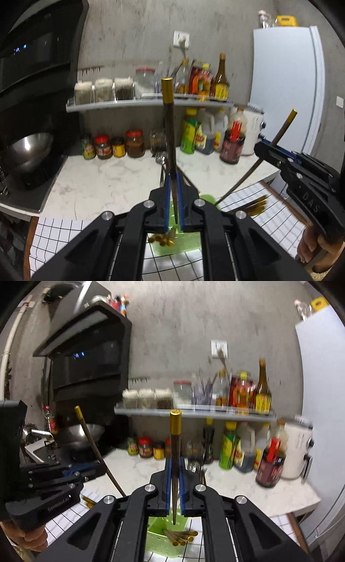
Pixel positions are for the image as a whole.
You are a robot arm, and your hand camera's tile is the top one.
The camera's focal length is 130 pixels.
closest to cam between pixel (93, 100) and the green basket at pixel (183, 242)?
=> The green basket at pixel (183, 242).
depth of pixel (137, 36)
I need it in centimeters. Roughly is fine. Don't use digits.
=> Forty-seven centimetres.
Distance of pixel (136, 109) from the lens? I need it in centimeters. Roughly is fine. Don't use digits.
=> Sixty-three centimetres.
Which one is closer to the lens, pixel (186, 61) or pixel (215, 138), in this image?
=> Pixel (186, 61).
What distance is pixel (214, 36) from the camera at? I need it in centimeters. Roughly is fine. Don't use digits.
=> Fifty-six centimetres.
